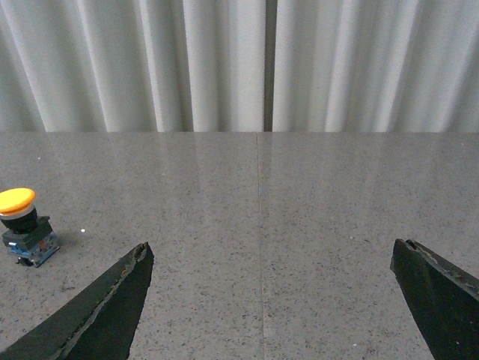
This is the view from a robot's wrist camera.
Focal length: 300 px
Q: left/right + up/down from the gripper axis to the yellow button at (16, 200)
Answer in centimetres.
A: left 22.8; down 9.0
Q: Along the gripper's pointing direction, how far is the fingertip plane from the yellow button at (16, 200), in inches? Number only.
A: 6.5
